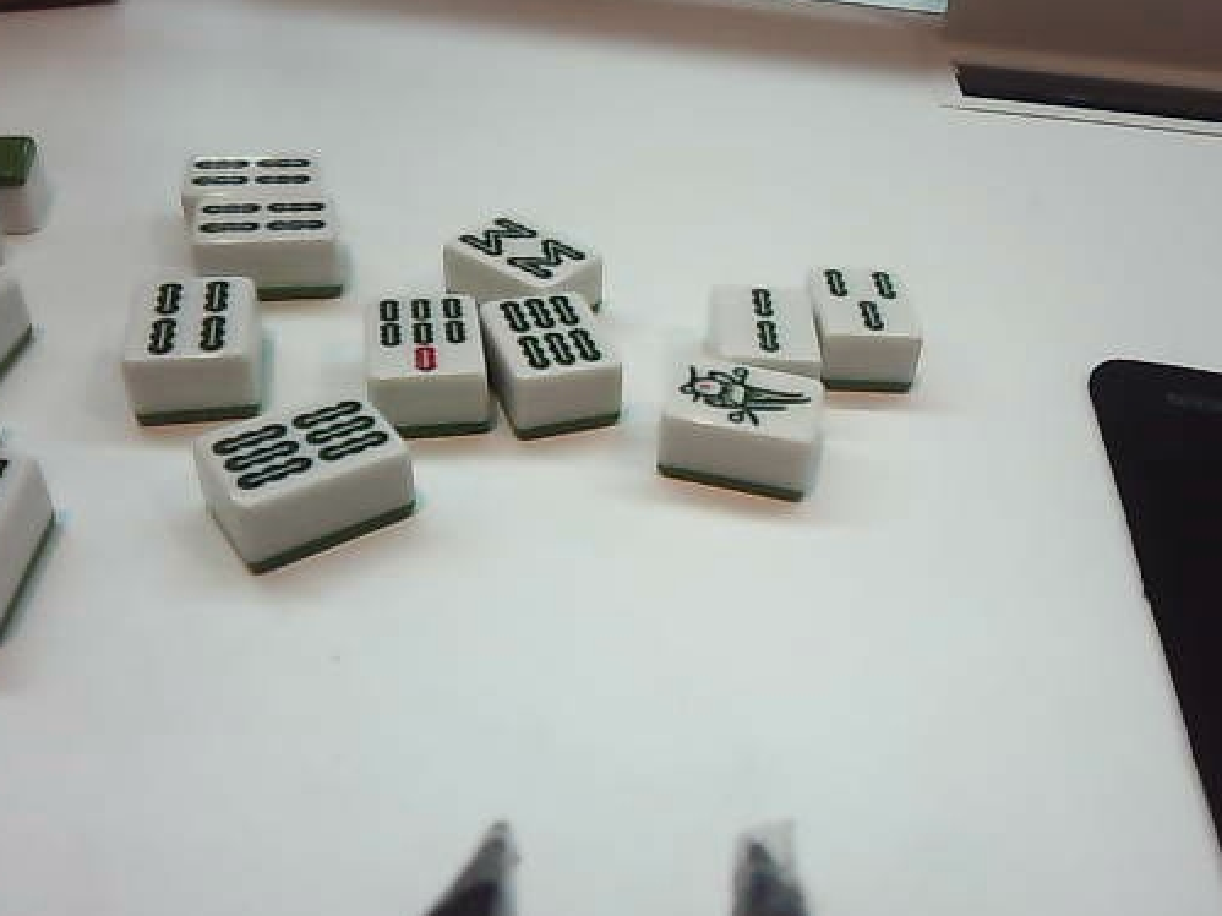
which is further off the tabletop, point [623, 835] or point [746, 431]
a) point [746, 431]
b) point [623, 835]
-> a
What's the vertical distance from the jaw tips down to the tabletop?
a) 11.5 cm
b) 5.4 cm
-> a
